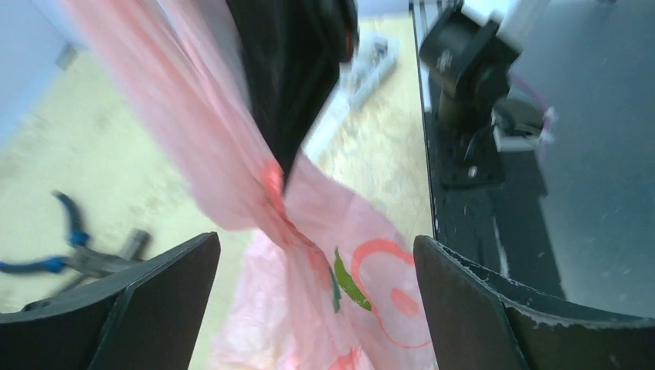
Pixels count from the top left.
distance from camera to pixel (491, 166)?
Looks like 388 millimeters.
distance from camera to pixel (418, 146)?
Looks like 433 millimeters.
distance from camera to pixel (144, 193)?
Looks like 459 millimeters.
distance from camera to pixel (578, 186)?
Looks like 362 millimeters.
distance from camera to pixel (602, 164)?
Looks like 371 millimeters.
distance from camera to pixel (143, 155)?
Looks like 501 millimeters.
